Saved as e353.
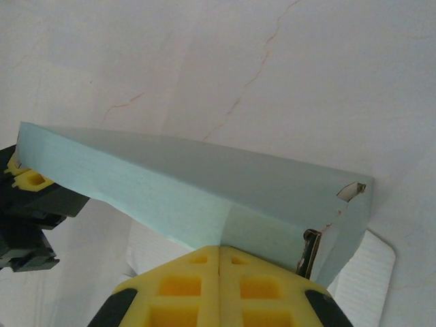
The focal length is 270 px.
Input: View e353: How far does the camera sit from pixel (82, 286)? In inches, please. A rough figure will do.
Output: Around 15 inches
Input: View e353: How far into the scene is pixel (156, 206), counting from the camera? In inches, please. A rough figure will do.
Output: Around 4 inches
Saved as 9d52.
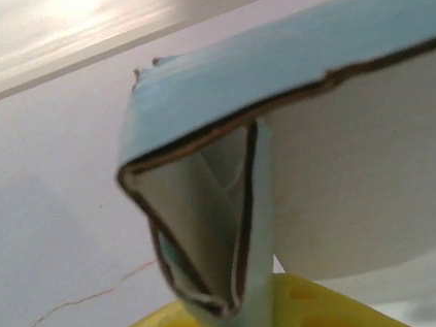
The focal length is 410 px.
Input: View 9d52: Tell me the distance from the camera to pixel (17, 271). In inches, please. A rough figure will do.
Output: Around 10 inches
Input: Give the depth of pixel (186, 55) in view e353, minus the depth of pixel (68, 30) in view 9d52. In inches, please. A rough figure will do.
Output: -7 inches
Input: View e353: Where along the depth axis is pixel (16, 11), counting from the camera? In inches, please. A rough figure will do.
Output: Around 20 inches
